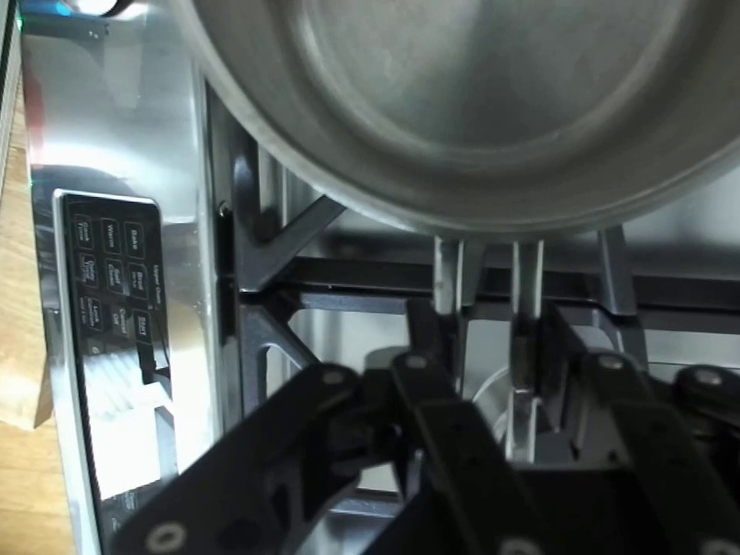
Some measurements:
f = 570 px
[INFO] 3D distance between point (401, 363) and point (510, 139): 0.093 m
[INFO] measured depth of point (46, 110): 0.297 m
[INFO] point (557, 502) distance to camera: 0.088 m
